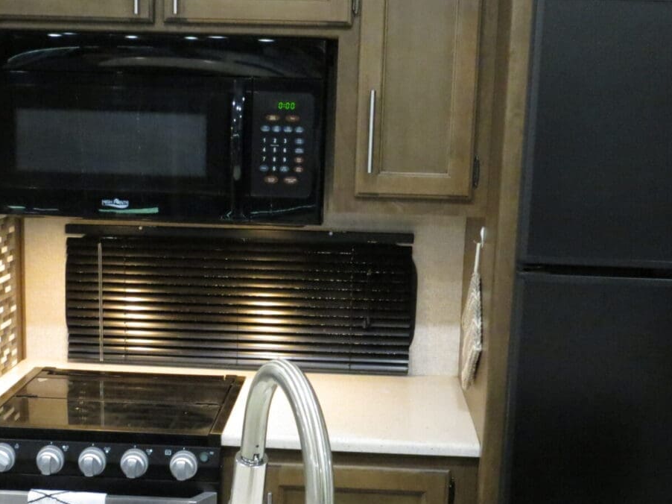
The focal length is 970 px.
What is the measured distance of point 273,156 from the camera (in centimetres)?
242

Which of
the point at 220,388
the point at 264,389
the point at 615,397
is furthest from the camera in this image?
the point at 220,388

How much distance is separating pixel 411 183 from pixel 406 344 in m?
0.60

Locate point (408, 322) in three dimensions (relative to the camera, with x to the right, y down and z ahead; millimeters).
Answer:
(210, 205, 2811)

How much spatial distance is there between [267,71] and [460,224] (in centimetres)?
77

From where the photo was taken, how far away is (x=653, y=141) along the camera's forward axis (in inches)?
83.0

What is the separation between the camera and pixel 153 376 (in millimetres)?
2710

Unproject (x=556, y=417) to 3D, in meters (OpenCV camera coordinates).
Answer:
(0.50, 0.37, 2.18)

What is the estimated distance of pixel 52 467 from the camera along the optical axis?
2.22 metres

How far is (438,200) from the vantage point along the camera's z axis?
2432 millimetres

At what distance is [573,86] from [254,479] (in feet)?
4.67

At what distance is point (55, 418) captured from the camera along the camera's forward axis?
2.31 metres

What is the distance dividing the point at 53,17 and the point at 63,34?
47mm

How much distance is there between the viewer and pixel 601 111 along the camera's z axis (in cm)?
210

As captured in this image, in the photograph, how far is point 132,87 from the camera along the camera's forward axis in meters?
2.41

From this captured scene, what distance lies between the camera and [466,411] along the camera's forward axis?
2518 mm

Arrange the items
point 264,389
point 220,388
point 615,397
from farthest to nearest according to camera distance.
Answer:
point 220,388 > point 615,397 > point 264,389

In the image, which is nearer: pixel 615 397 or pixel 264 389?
pixel 264 389

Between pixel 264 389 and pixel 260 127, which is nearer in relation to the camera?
pixel 264 389

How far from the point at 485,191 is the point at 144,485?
3.57 feet

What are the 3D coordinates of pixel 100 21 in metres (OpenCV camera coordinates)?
(-0.58, -0.56, 2.37)

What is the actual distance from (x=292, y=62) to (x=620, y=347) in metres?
1.03

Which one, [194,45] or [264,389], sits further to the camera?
[194,45]
